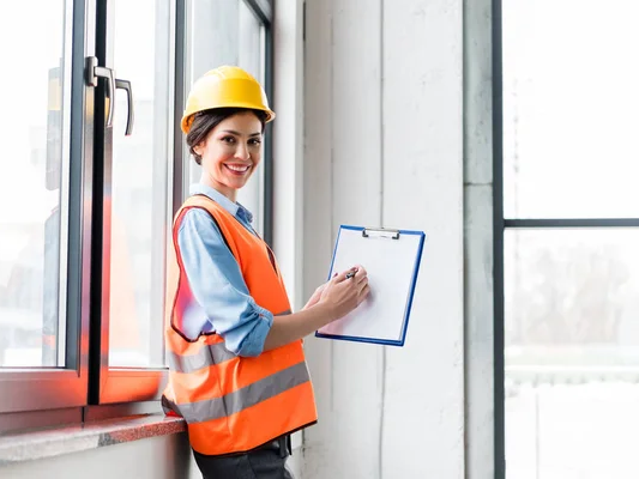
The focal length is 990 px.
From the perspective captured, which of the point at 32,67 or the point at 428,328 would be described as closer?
the point at 32,67

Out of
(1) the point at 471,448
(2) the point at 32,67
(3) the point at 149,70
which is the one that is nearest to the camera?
(2) the point at 32,67

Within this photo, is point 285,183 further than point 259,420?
Yes

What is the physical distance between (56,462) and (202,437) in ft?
1.45

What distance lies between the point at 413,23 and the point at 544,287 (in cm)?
94

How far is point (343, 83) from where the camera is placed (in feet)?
10.5

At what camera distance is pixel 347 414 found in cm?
311

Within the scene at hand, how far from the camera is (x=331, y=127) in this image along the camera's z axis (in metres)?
3.21

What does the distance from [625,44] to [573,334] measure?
0.94 metres

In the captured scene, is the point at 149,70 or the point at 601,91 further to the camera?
the point at 601,91

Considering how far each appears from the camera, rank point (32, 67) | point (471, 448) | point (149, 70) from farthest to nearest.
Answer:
point (471, 448) → point (149, 70) → point (32, 67)

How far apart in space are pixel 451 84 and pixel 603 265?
2.46ft

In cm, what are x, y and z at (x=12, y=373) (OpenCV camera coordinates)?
(-47, 21, 152)

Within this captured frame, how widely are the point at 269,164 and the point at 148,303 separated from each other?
1.00 meters

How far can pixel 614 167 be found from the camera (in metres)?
3.15

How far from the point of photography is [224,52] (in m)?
2.76

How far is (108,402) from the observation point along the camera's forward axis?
6.15 feet

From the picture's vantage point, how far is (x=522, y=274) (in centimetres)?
316

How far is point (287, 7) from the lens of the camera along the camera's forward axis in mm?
3158

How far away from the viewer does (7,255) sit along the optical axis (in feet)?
5.23

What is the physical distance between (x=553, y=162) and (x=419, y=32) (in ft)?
1.97

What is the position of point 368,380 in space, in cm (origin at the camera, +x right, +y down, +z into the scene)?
(15, 44, 310)

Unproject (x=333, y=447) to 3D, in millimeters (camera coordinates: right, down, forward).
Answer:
(45, 653, 3113)
